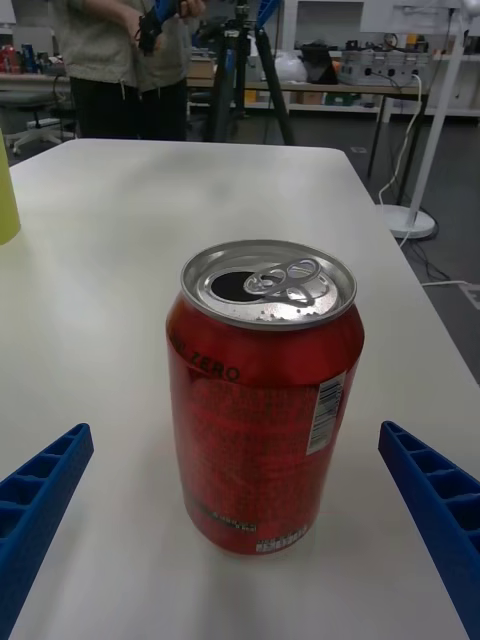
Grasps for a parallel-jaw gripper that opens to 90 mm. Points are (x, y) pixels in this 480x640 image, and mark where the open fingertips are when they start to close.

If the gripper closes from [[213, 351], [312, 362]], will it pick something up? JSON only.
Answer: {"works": false, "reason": "too_narrow"}

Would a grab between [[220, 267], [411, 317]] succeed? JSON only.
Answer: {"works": false, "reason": "misses"}

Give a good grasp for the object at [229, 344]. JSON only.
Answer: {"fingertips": [[140, 348], [388, 366]]}

